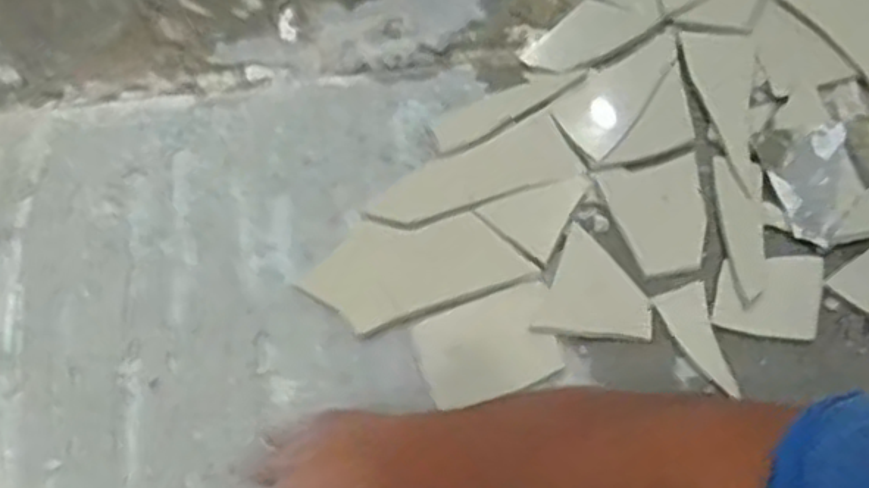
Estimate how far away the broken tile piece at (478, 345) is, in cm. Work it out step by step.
Edge pixels: (423, 378), (555, 337)
Physical size ~ 10.9 cm
Size in pixels = sqrt((555 - 423)**2 + (378 - 337)**2) = 138 px
Focal length ~ 930 px
Distance = focal length * physical size / size in pixels = 930 * 10.9 / 138 = 73.5 cm
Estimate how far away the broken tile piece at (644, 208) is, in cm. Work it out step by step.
Edge pixels: (645, 167), (667, 277)
Physical size ~ 9.4 cm
Size in pixels = sqrt((667 - 645)**2 + (277 - 167)**2) = 112 px
Distance = focal length * physical size / size in pixels = 930 * 9.4 / 112 = 78.1 cm
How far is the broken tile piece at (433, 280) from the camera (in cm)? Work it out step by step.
Edge pixels: (311, 297), (495, 232)
Physical size ~ 16.1 cm
Size in pixels = sqrt((495 - 311)**2 + (297 - 232)**2) = 195 px
Distance = focal length * physical size / size in pixels = 930 * 16.1 / 195 = 76.8 cm
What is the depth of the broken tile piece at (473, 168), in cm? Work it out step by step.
Edge pixels: (377, 220), (562, 135)
Physical size ~ 17.4 cm
Size in pixels = sqrt((562 - 377)**2 + (220 - 135)**2) = 204 px
Distance = focal length * physical size / size in pixels = 930 * 17.4 / 204 = 79.3 cm
